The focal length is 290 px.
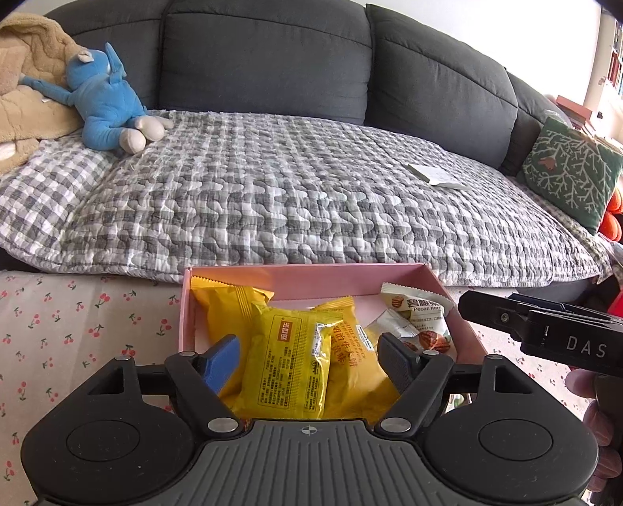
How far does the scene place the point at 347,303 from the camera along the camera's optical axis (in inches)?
10.11

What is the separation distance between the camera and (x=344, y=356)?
7.64 inches

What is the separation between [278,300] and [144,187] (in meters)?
0.215

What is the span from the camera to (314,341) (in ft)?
0.602

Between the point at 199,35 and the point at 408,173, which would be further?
the point at 199,35

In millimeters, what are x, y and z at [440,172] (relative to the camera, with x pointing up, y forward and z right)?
(154, 504, 242)

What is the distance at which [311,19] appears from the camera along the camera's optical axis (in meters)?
0.616

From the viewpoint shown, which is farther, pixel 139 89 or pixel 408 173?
pixel 139 89

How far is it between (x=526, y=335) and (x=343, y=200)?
0.902 feet

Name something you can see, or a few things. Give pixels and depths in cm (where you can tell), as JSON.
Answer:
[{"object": "dark grey sofa", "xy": [270, 61], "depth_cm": 61.1}, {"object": "green cushion", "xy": [570, 172]}, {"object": "blue plush toy", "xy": [100, 101], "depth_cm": 39.7}, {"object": "tan blanket", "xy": [43, 115]}, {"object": "checked quilt", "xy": [290, 192], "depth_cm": 34.6}, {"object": "pink box", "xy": [305, 273], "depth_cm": 27.6}]

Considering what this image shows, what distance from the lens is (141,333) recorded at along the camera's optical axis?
0.228 meters

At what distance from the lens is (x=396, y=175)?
450 millimetres

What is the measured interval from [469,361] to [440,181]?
31.8cm

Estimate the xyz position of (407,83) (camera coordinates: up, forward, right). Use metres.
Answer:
(0.485, 0.711, 0.273)

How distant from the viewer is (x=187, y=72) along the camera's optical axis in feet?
1.875

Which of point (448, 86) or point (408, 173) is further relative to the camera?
point (448, 86)

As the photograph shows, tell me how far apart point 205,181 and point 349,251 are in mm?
188

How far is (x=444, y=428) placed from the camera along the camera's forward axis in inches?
2.09
